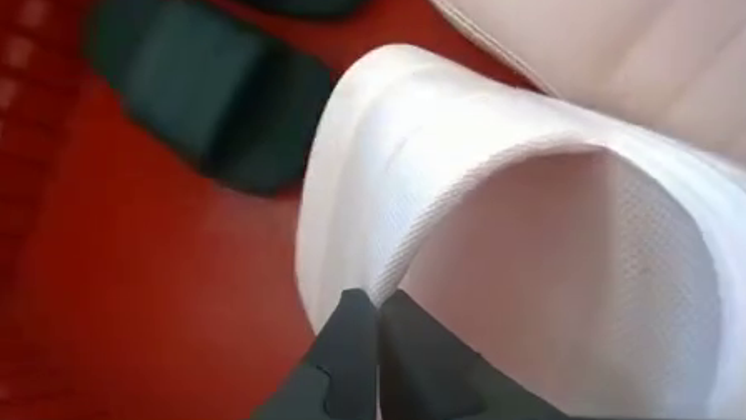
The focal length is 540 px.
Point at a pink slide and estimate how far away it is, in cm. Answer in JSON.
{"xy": [680, 20], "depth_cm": 22.1}
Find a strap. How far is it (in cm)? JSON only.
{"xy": [202, 54], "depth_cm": 29.9}
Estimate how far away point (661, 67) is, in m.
0.23
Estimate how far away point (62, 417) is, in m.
0.35
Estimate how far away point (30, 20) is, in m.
0.40
